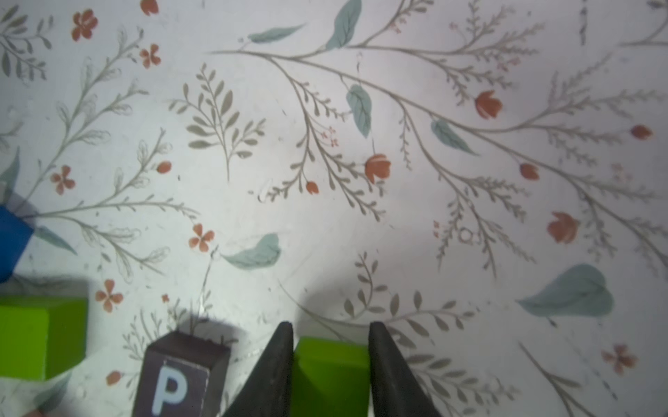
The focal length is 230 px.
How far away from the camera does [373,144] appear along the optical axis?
10.7 centimetres

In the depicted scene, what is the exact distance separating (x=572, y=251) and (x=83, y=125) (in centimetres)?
23.9

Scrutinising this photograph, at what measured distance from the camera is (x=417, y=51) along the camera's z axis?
0.352 feet

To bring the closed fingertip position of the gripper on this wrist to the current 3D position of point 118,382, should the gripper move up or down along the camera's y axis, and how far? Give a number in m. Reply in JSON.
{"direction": "down", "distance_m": 0.029}

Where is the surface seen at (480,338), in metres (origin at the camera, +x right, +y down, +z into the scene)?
(0.062, 0.051, 0.096)

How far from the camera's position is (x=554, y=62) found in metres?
0.100

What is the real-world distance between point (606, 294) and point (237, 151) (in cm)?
16.6

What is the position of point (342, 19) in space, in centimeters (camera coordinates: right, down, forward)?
(0.6, -8.3, 11.2)

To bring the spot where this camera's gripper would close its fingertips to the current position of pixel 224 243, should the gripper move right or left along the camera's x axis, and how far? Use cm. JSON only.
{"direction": "left", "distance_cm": 5.1}

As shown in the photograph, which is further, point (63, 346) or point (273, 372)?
point (63, 346)

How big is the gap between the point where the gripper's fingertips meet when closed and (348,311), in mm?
13

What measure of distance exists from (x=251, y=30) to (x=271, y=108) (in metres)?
0.040

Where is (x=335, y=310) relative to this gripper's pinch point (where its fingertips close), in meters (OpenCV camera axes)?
(0.002, -0.007, 0.008)

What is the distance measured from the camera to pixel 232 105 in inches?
4.54

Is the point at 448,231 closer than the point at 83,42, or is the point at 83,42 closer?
the point at 448,231

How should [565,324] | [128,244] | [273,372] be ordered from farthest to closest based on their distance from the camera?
[128,244], [565,324], [273,372]

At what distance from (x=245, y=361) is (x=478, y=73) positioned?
0.160 metres

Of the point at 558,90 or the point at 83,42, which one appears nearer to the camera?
the point at 558,90

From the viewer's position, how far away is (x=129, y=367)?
112mm

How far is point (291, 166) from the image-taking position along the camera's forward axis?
11.0 cm

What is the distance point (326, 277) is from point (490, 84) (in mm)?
108

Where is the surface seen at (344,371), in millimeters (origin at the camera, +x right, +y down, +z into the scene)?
(5, 57, 86)

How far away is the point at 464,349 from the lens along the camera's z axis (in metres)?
0.097

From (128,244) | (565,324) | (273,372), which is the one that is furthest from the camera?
(128,244)

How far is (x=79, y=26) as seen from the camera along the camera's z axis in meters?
0.128

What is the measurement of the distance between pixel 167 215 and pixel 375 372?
0.113 m

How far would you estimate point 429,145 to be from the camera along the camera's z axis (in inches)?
4.09
